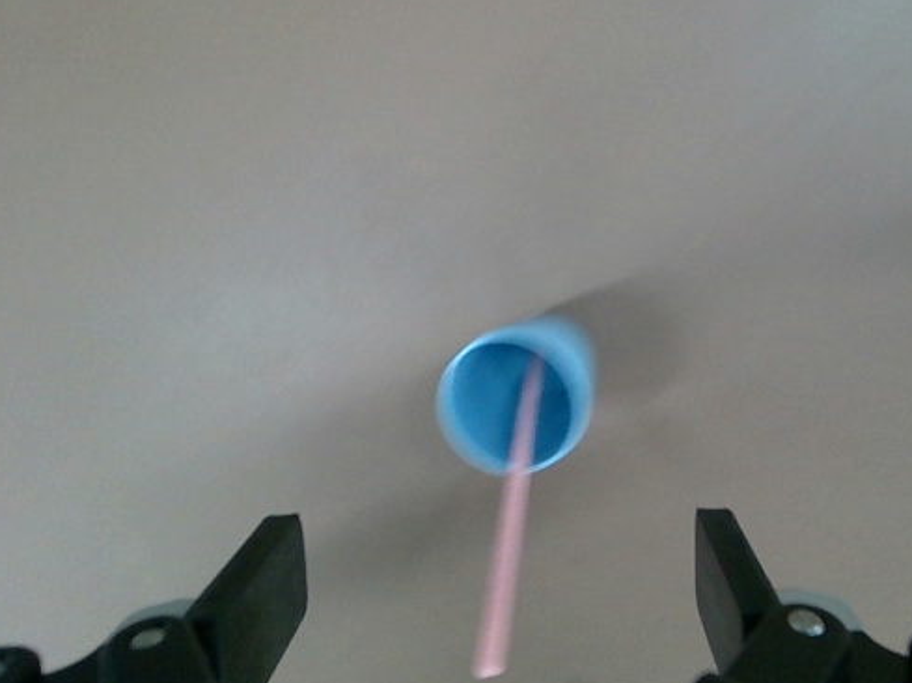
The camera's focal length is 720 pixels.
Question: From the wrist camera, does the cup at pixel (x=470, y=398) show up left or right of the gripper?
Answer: left

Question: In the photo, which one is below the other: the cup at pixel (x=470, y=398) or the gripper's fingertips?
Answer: the gripper's fingertips

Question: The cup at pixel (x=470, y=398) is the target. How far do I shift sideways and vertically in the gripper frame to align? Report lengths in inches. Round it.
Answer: left 1 in / down 2 in

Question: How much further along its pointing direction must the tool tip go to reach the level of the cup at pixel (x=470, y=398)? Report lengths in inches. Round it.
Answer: 11 in

